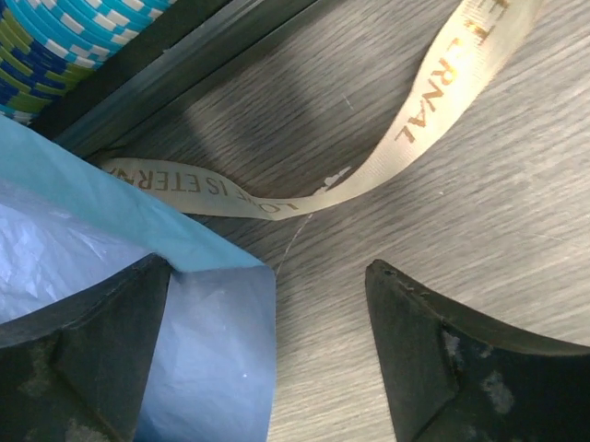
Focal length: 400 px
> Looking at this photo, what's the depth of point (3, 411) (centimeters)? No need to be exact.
Approximately 6 cm.
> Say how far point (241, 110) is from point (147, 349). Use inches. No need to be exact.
The distance is about 4 in.
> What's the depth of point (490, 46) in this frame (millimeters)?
It's 142 mm away.
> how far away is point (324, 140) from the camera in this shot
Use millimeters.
Estimated at 167 mm.
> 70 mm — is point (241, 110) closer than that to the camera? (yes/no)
no
